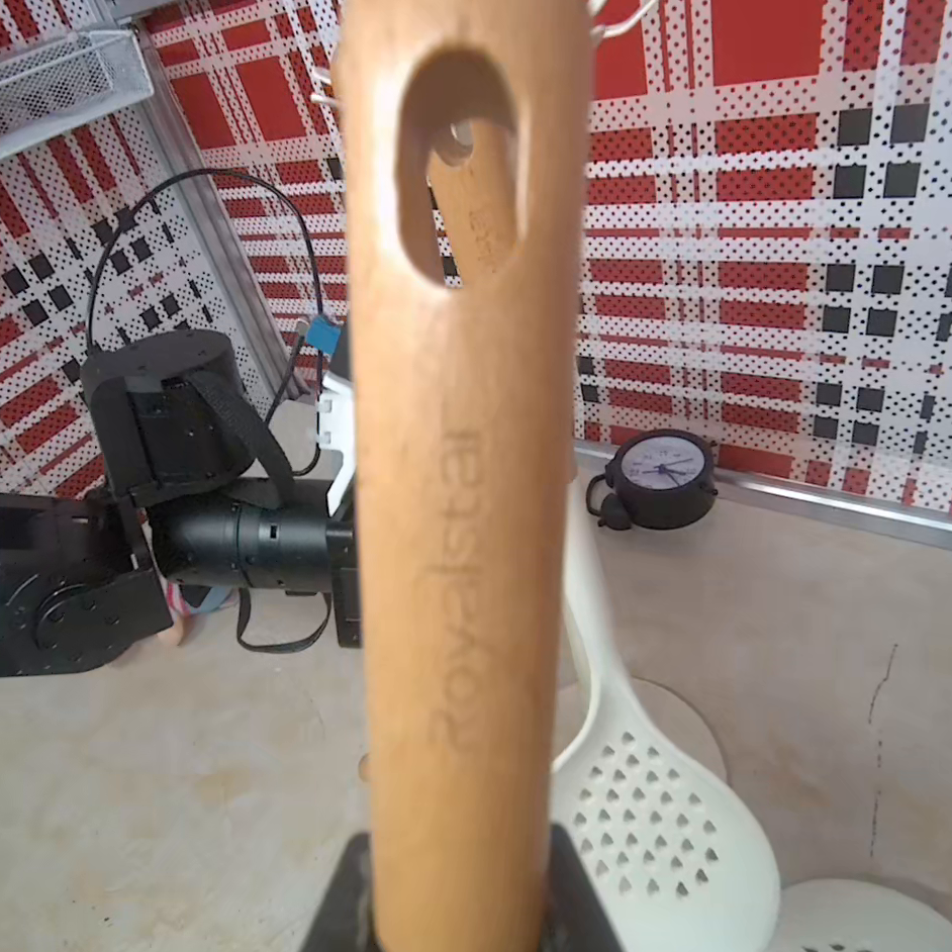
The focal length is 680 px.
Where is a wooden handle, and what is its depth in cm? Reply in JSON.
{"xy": [467, 29], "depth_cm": 4.9}
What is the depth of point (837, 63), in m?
0.424
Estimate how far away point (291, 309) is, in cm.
90.2
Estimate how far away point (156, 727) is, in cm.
58.6
